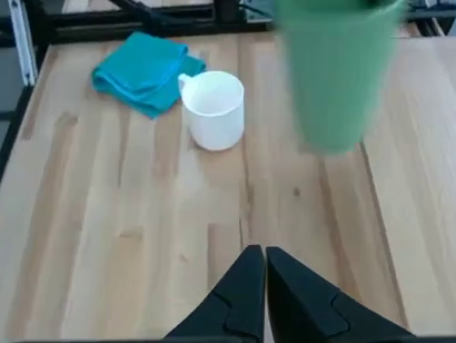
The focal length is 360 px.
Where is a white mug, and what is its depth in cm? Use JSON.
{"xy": [210, 89], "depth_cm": 52.5}
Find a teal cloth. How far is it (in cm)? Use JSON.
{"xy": [136, 74], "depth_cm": 63.1}
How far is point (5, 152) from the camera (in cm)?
57.8
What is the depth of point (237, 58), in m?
0.667
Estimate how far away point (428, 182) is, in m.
0.352
